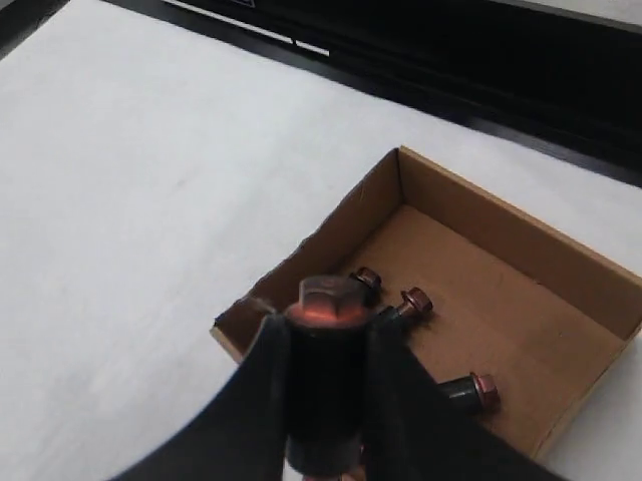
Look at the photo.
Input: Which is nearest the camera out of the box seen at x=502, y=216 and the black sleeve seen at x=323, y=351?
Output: Between the box seen at x=502, y=216 and the black sleeve seen at x=323, y=351, the lens is nearest to the black sleeve.
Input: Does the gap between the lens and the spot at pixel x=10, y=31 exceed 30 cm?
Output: Yes
